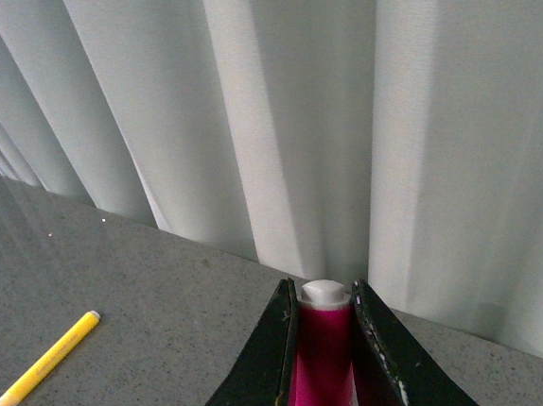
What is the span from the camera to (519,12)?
0.708 feet

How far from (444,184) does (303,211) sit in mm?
144

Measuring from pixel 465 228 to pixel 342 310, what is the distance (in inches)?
10.61

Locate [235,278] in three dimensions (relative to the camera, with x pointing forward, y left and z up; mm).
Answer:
(447, 43, -89)

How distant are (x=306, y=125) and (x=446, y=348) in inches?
9.38

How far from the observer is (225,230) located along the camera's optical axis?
51.4cm

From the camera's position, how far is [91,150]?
528 millimetres

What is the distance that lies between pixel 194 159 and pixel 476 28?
31.3cm

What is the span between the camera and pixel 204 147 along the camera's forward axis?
436 mm

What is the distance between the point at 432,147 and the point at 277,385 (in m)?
0.233

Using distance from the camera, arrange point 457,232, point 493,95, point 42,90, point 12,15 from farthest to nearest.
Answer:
point 42,90 → point 12,15 → point 457,232 → point 493,95

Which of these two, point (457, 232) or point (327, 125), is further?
point (327, 125)

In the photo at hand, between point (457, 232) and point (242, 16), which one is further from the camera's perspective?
point (457, 232)

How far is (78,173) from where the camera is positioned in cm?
57.2

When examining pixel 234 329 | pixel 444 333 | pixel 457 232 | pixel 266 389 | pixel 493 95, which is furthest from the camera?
pixel 234 329

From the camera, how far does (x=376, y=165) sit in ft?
0.971

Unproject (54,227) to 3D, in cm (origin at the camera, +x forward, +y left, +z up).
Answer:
(59.9, 34.3, -3.8)

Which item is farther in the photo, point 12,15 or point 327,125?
point 12,15

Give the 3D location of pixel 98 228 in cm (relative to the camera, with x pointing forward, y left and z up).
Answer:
(57.7, 26.2, -3.8)

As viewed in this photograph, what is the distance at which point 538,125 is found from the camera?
26.7 centimetres

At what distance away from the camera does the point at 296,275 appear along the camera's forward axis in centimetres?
43.5

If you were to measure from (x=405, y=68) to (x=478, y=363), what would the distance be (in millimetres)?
258

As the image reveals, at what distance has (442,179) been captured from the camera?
0.275 m
